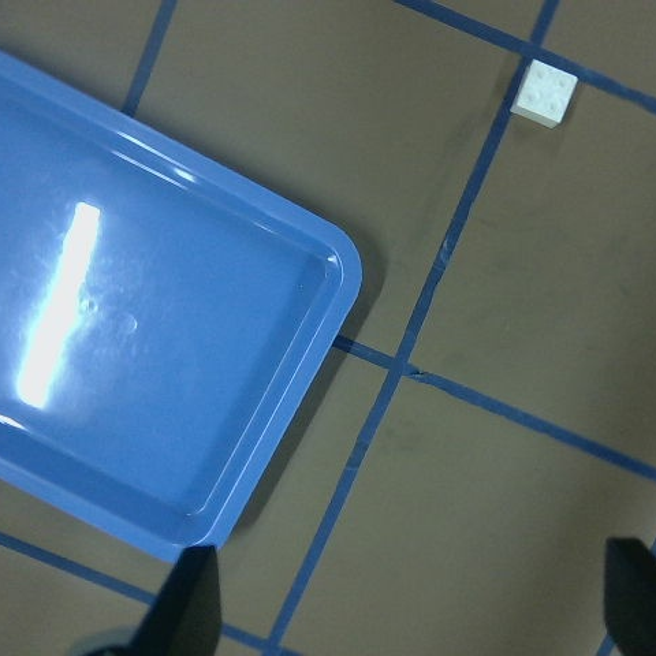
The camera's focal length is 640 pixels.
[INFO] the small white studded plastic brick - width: 3 cm
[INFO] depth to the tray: 46 cm
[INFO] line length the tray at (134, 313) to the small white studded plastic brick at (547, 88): 33 cm
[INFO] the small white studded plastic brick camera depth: 42 cm
